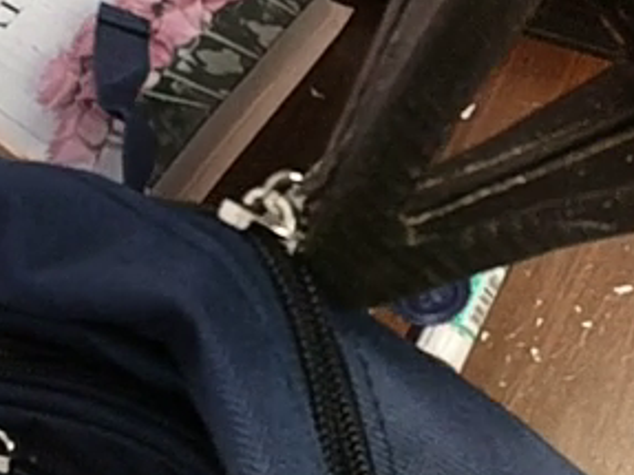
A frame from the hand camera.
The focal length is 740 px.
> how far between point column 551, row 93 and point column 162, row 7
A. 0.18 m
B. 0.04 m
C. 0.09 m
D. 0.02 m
A
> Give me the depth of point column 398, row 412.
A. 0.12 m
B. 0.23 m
A
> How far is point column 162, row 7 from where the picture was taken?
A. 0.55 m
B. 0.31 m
B
